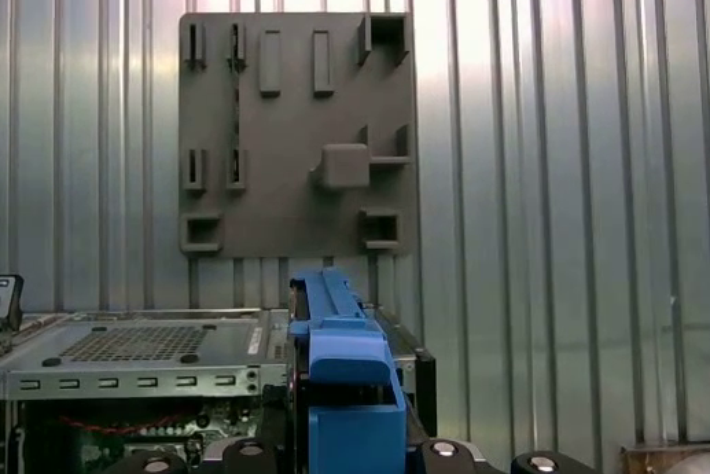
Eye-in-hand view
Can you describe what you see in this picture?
A blue plastic part is in front of me beside an open metal computer case, with a grey panel of raised slots and brackets lying on a grooved metal surface.
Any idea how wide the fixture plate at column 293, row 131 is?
Best guess: 20.4 centimeters.
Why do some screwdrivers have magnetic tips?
A magnetic tip holds steel screws in place so they don't fall off while being positioned.
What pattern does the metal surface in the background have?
It has evenly spaced parallel grooves running along it.
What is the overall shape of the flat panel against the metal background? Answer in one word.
Rectangular
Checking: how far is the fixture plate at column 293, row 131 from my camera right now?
47.7 centimeters or so.
